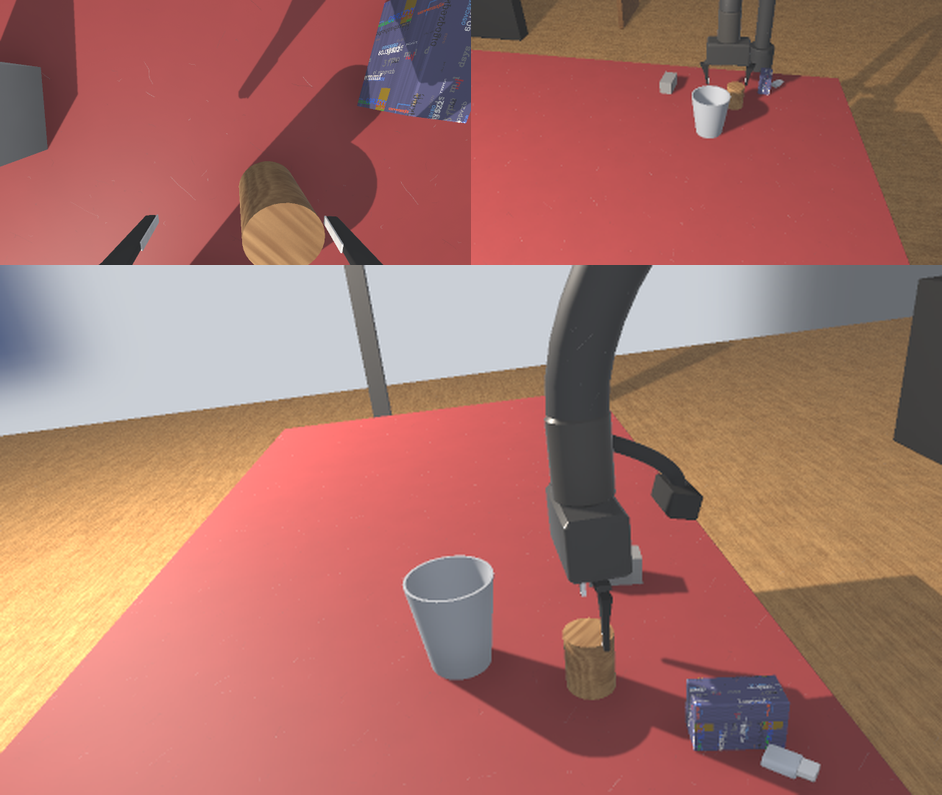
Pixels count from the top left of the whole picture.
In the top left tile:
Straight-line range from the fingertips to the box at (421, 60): 12.9 centimeters.
